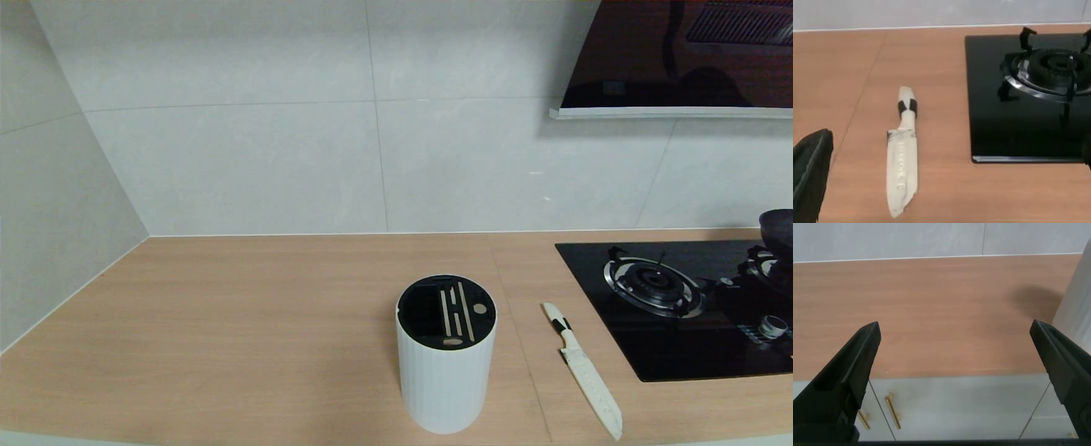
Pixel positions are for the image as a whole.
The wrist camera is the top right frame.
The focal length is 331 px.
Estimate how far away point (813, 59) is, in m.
0.655
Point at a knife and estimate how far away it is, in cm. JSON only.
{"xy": [902, 154], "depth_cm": 42.1}
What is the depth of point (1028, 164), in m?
0.411
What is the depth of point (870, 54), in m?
0.659
